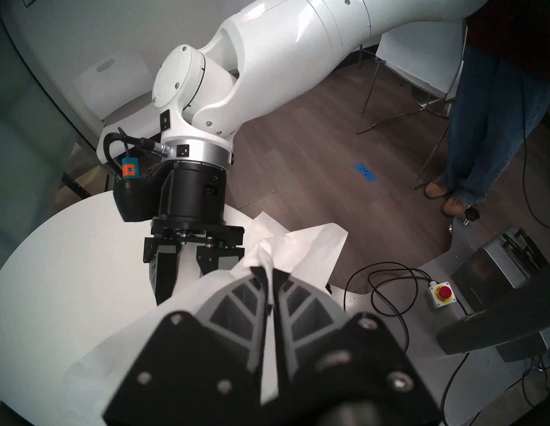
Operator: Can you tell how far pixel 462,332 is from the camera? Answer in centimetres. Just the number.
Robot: 54.5
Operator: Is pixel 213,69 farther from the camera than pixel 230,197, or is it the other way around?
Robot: pixel 230,197
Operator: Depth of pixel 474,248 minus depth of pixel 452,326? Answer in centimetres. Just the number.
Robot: 20.9
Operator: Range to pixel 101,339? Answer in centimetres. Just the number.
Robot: 26.4
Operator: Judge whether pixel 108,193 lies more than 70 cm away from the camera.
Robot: no
